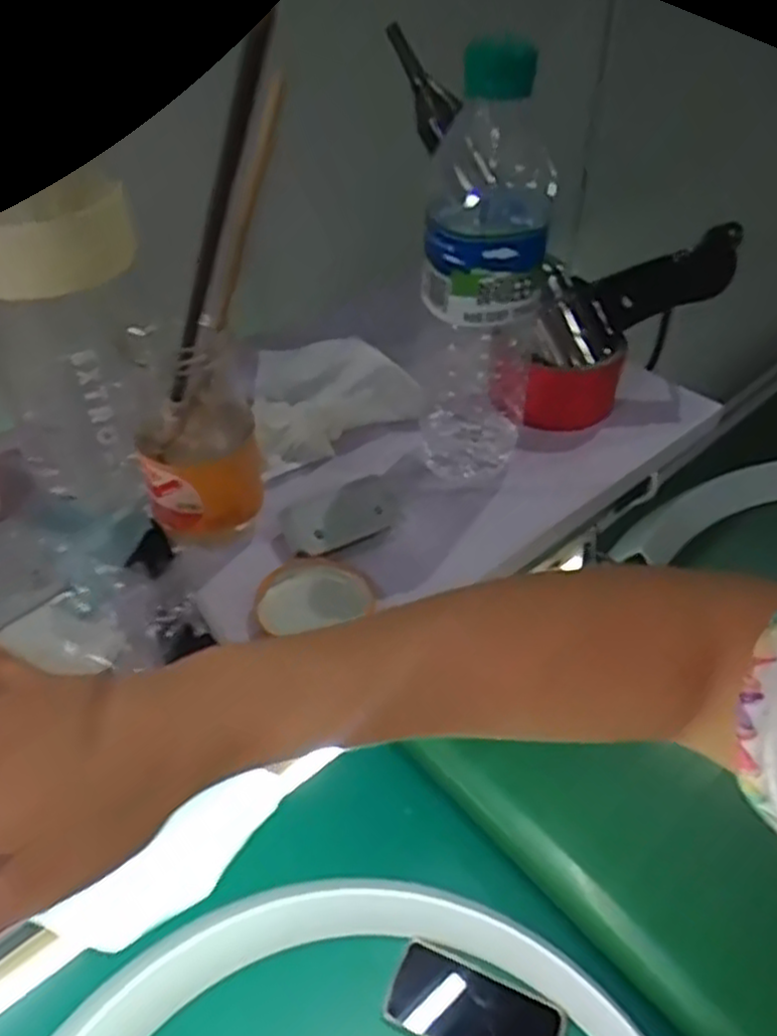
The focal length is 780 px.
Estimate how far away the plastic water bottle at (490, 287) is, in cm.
41.0
